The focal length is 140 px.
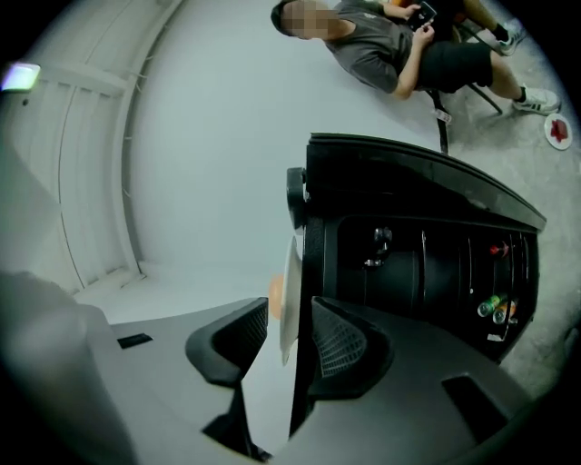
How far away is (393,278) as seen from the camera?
369 mm

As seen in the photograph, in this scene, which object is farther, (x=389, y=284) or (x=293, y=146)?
(x=293, y=146)

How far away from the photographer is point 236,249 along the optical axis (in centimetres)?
86.4

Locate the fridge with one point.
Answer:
(418,262)

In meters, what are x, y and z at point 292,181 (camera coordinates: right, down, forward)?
(0.002, -0.046, 0.120)

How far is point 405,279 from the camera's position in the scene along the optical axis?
368 millimetres

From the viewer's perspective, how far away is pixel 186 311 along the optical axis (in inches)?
29.26

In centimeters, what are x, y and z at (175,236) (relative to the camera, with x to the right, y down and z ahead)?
(-90.5, 3.8, 89.2)

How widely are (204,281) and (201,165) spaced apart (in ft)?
2.807

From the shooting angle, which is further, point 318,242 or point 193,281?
point 193,281

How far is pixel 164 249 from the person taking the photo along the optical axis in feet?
3.078

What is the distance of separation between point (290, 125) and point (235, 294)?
1185 millimetres

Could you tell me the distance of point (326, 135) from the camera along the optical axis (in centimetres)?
8.9

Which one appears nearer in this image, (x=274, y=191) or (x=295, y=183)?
(x=295, y=183)

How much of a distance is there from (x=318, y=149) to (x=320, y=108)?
80.3 centimetres

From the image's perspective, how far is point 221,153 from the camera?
0.704m

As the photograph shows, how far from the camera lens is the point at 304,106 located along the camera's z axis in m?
0.597

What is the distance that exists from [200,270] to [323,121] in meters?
1.303
